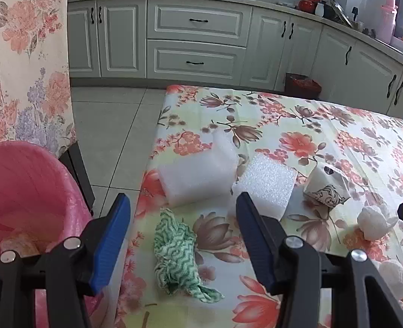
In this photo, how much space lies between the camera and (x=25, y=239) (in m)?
0.263

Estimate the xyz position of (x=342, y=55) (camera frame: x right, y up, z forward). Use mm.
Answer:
(962, 686, 1223)

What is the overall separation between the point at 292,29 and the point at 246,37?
0.368 meters

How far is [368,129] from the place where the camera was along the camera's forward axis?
18.97 inches

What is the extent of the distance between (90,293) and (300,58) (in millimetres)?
1929

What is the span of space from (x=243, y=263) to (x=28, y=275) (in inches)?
8.53

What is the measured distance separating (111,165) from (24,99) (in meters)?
0.794

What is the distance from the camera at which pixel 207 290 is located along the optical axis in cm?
18.8

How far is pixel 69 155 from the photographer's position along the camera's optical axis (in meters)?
0.650

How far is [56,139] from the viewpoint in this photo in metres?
0.521

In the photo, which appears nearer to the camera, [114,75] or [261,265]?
[261,265]

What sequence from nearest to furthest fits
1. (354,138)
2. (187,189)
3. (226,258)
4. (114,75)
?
(226,258) → (187,189) → (354,138) → (114,75)

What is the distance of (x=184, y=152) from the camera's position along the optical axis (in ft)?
1.150

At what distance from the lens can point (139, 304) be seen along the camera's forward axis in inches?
7.47

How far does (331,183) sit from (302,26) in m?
1.643

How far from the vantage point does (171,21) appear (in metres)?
1.387

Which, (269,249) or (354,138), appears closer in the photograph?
(269,249)

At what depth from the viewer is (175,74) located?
5.478ft

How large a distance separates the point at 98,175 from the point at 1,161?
90.0cm

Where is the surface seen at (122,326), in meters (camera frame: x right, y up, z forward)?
(-0.069, -0.154, 0.170)

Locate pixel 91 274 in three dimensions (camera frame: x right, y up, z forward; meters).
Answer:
(-0.036, -0.038, 0.066)

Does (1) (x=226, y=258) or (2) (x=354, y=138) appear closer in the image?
(1) (x=226, y=258)

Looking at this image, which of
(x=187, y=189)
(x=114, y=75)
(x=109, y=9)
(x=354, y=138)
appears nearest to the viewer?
(x=187, y=189)
